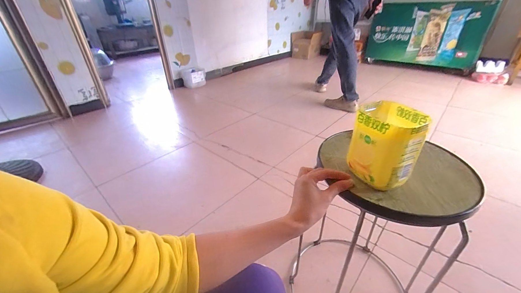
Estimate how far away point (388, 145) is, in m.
0.353
